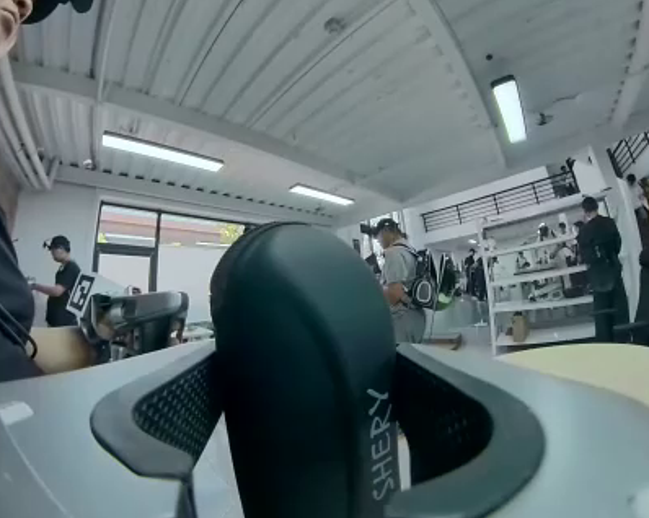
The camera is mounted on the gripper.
(1) How far back from the lens is the spot at pixel (251, 166)?
Solution: Roughly 311 cm.
(2) How far back from the lens is the spot at pixel (87, 131)?
Solution: Roughly 171 cm.
(3) How far back from the lens is the spot at pixel (349, 7)?
Solution: Roughly 108 cm.
(4) How far back from the lens is the spot at pixel (428, 67)?
Solution: Roughly 162 cm.
(5) How far back from the lens is the spot at pixel (98, 230)?
Solution: Roughly 279 cm.
(6) How far back from the lens is the spot at pixel (418, 131)?
Solution: Roughly 258 cm.
(7) I need to know if the spot at pixel (90, 289) is closer than 50 cm to the camera.
Solution: yep
